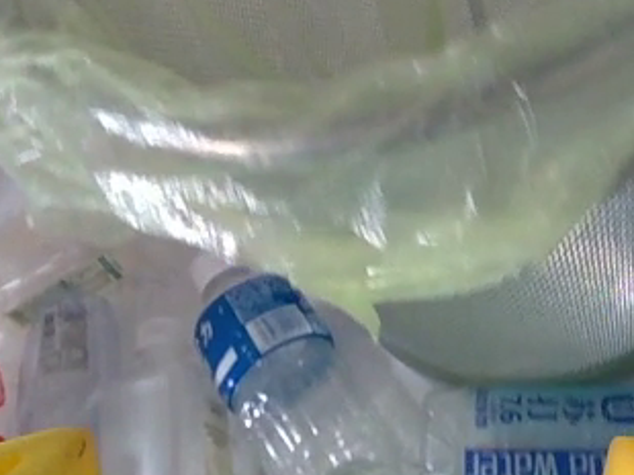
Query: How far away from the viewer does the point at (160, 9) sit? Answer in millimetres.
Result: 318 mm.
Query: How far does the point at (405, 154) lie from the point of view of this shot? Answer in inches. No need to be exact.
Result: 6 in.
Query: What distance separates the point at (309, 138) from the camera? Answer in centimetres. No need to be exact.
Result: 16 cm.
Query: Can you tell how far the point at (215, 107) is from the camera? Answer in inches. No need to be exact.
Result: 7 in.
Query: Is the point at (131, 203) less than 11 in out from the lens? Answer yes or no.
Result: Yes.
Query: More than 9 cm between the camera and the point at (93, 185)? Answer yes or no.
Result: Yes.
